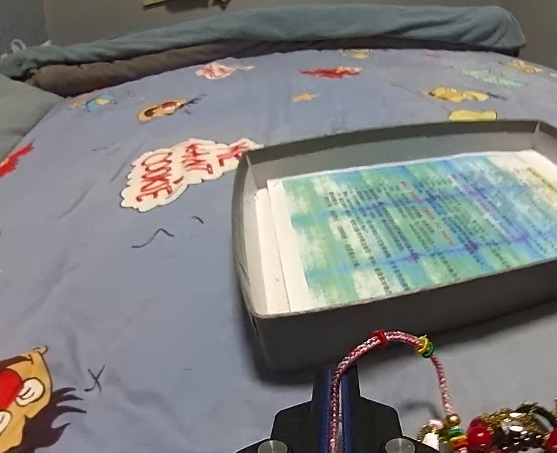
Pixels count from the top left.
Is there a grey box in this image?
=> yes
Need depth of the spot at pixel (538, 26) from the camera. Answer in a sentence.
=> Looking through the camera, the spot at pixel (538, 26) is about 153.6 centimetres away.
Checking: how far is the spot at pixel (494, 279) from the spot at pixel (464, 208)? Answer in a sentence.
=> Measured in 3D, the distance from the spot at pixel (494, 279) to the spot at pixel (464, 208) is 11.9 centimetres.
